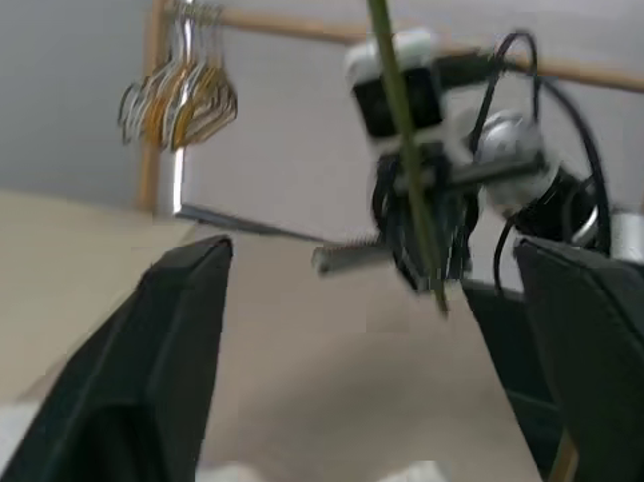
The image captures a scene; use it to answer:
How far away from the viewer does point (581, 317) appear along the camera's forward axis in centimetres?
7.9

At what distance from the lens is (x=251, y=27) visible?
75.2cm

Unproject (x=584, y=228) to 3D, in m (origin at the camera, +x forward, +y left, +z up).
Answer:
(0.378, -0.190, 0.009)

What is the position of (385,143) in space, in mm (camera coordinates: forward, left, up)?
(289, -35, 54)

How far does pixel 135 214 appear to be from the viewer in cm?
81.9

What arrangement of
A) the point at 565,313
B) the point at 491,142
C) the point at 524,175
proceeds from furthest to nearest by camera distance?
the point at 491,142, the point at 524,175, the point at 565,313

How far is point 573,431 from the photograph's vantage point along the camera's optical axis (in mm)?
82

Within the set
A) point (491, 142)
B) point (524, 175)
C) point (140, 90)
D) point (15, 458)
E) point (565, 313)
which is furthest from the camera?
point (140, 90)

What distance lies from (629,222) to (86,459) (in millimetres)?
420

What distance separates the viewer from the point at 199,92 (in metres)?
0.733

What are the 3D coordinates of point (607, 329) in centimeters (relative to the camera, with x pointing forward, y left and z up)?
(7.3, -3.9, -1.2)

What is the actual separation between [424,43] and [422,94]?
2.5 centimetres

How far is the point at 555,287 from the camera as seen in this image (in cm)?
8.9

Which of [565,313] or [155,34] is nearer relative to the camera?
[565,313]

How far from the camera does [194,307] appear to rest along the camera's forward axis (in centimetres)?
7.6

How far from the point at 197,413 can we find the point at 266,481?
0.295 meters

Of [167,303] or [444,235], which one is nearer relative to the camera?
[167,303]

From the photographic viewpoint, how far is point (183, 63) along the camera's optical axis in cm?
74.9

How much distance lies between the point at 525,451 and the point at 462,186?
0.256 metres

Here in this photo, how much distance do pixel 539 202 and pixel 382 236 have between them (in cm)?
15.8

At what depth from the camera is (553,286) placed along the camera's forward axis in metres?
0.090

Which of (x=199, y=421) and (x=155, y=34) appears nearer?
(x=199, y=421)
